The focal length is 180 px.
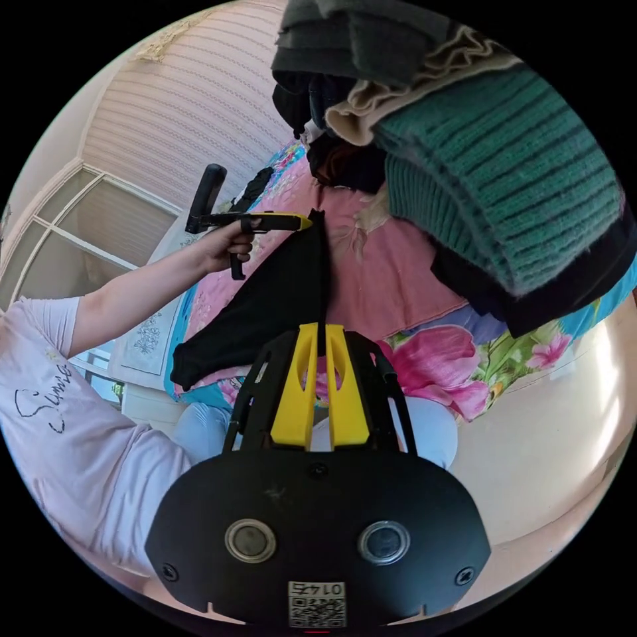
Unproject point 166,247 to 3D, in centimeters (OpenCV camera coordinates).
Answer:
(-162.0, -83.3, 145.6)

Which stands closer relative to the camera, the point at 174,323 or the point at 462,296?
the point at 462,296

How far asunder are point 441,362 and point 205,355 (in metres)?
0.637

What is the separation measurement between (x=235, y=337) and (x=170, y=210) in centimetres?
223.3

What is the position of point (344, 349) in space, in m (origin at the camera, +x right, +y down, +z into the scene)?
(0.013, 0.012, 0.097)

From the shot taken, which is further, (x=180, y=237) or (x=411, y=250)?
(x=180, y=237)

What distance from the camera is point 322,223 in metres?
0.320

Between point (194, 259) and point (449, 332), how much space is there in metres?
0.372

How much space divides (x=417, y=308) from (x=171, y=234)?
238.5 cm

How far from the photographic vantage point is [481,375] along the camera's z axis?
0.566 feet

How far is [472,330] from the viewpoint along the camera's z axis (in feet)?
0.506

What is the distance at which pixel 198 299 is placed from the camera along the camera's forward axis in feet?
3.147

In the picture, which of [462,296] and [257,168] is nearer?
[462,296]

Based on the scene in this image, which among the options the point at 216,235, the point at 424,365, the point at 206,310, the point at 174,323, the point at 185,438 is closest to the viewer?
the point at 424,365

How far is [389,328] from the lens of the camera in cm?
20.5

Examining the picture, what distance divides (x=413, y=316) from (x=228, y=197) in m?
2.414

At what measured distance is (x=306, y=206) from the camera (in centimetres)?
39.5

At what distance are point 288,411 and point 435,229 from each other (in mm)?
186

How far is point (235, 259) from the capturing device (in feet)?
0.962

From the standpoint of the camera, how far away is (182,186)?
125.5 centimetres

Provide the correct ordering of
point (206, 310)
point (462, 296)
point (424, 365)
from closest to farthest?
point (462, 296), point (424, 365), point (206, 310)

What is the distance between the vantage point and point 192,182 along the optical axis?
49.74 inches

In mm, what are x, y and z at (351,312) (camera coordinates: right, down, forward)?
(40, -18, 238)
